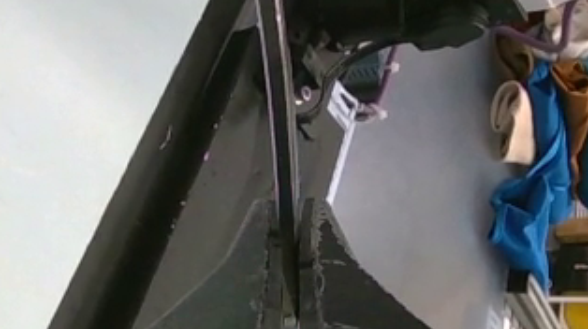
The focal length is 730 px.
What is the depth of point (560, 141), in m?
0.855
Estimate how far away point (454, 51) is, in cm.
75.2
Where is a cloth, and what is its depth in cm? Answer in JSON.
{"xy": [512, 122], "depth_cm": 81.1}
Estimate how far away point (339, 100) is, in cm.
53.9
